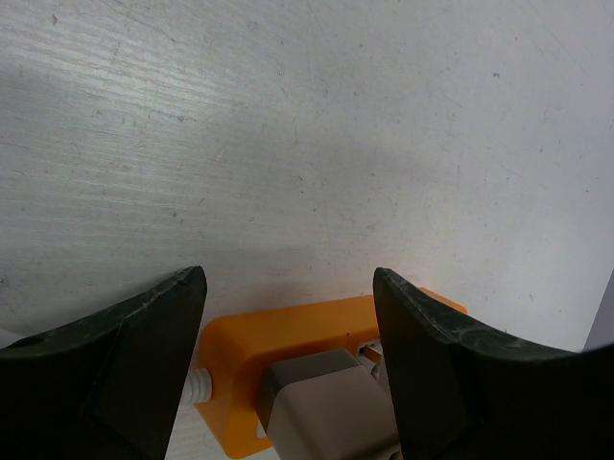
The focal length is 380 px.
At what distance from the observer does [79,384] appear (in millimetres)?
70

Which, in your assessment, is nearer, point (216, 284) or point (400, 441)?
point (400, 441)

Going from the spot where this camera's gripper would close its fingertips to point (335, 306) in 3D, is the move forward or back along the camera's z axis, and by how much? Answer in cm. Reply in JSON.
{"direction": "forward", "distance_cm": 4.5}

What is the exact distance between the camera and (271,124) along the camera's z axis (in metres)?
0.153

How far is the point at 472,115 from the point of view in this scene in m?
0.228

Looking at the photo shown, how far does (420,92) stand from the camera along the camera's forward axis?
197 mm

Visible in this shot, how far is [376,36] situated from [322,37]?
0.102 ft

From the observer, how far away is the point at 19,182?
0.110 metres

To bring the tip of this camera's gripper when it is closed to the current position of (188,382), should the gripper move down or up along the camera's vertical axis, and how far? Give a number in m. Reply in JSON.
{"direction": "down", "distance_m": 0.040}

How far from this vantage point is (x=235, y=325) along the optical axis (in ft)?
0.511

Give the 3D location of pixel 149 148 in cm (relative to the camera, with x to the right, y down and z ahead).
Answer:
(-5.2, -2.9, 12.8)

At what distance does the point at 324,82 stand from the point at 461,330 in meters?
0.119

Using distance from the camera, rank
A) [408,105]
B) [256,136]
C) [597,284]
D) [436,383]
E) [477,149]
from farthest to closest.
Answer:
1. [597,284]
2. [477,149]
3. [408,105]
4. [256,136]
5. [436,383]

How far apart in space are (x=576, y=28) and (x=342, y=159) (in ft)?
0.768

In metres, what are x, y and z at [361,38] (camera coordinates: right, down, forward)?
(0.027, -0.087, 0.166)

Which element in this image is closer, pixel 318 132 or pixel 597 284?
pixel 318 132

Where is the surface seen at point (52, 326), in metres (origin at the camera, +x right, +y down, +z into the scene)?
(-0.084, 0.031, 0.126)

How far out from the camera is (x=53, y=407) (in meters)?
0.063

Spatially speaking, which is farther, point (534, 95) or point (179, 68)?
point (534, 95)

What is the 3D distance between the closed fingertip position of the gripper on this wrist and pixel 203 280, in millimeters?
34

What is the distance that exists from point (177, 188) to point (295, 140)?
0.178 feet

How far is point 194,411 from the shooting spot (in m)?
0.169

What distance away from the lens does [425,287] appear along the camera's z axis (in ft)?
0.820

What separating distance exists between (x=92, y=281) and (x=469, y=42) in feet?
0.730

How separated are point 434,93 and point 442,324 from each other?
0.514ft

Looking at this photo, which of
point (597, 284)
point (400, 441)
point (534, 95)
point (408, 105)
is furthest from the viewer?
point (597, 284)

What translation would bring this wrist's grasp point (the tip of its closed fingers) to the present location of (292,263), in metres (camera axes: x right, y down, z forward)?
(0.002, -0.003, 0.029)
